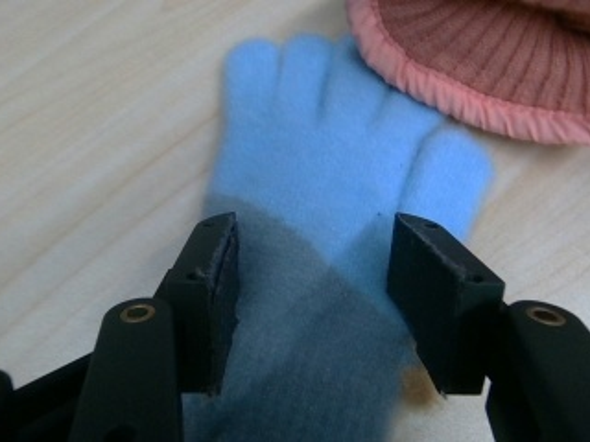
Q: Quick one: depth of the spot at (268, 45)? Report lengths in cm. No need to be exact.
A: From the viewpoint of this photo, the spot at (268, 45) is 14 cm away.
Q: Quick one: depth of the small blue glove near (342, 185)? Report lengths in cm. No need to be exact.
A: From the viewpoint of this photo, the small blue glove near (342, 185) is 10 cm away.
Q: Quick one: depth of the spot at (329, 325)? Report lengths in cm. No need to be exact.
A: From the viewpoint of this photo, the spot at (329, 325) is 9 cm away.
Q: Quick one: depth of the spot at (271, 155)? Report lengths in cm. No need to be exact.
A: From the viewpoint of this photo, the spot at (271, 155) is 11 cm away.
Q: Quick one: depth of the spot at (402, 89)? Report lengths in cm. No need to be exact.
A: From the viewpoint of this photo, the spot at (402, 89) is 12 cm away.
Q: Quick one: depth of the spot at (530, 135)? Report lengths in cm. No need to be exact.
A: From the viewpoint of this photo, the spot at (530, 135) is 12 cm away.
